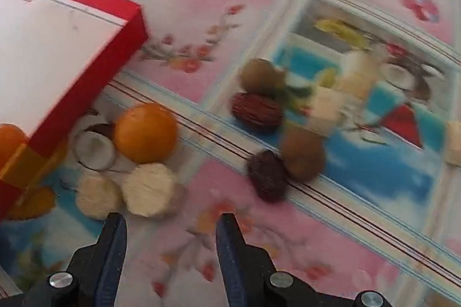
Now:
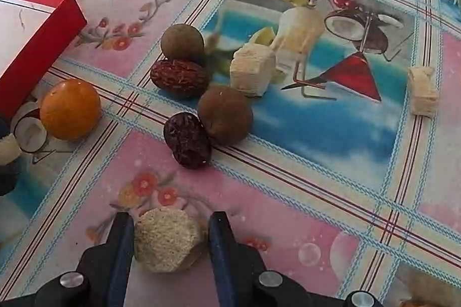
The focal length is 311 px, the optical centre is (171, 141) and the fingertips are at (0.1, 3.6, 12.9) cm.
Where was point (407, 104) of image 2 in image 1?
[443, 153]
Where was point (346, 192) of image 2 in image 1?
[391, 228]
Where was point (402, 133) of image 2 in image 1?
[437, 179]
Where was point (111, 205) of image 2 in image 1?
[188, 232]
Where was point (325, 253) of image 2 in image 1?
[373, 279]
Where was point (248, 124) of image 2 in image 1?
[322, 166]
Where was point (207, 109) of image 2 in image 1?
[291, 151]
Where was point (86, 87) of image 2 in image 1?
[167, 113]
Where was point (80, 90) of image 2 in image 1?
[162, 116]
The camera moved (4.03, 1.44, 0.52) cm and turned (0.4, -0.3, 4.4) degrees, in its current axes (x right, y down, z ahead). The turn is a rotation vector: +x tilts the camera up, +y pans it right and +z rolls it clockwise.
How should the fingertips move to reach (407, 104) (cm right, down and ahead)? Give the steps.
In image 1: (443, 153)
Lens distortion: too large to triangulate
Depth ≈ 12.5 cm
Right of the camera ≈ 12.2 cm
Down from the camera ≈ -1.9 cm
From the fingertips = (right, down, depth) − fingertips = (12.2, -1.9, 12.5) − (0.1, 3.6, 12.9) = (12.1, -5.5, -0.4) cm
Between the fingers? no
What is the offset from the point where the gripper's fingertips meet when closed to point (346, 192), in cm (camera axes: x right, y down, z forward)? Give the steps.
In image 1: (391, 228)
Lens distortion: too large to triangulate
Depth ≈ 11.8 cm
Right of the camera ≈ 7.6 cm
Down from the camera ≈ 2.2 cm
From the fingertips = (right, down, depth) − fingertips = (7.6, 2.2, 11.8) − (0.1, 3.6, 12.9) = (7.5, -1.4, -1.1) cm
Between the fingers? no
